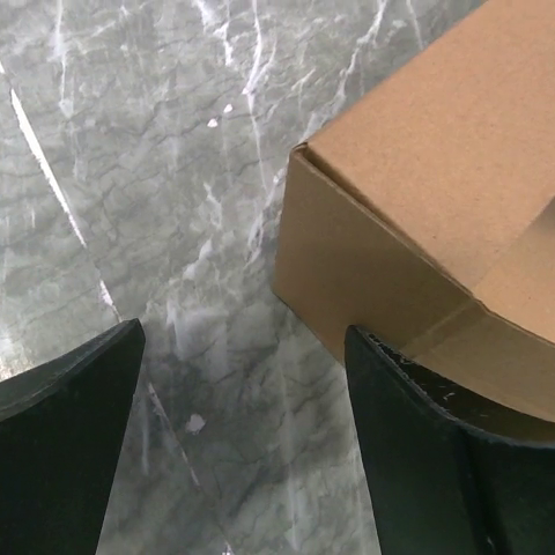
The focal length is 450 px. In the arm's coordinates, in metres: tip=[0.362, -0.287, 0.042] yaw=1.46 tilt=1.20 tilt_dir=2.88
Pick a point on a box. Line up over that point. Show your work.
Box: pixel (454, 224)
Spot straight below the gripper: (220, 344)
Offset right in the image ≈ 0.024 m
Offset up in the image ≈ 0.014 m
Image right, in the arm's axes = (cos(yaw), sin(yaw)) = (cos(1.46), sin(1.46)) = (0.111, 0.994)
Image up, in the arm's axes = (-sin(yaw), cos(yaw)) = (-0.994, 0.111)
Move = offset right · image right + offset up · image up = 0.024 · (0.111, 0.994) + 0.014 · (-0.994, 0.111) = (-0.011, 0.025) m
Goal = tip + move = (0.362, -0.287) + (-0.011, 0.025) = (0.351, -0.262) m
Length of the move = √((-0.011)² + 0.025²) = 0.027 m
Lined up before the move (within 0.02 m)? 0.027 ≥ 0.02, so no
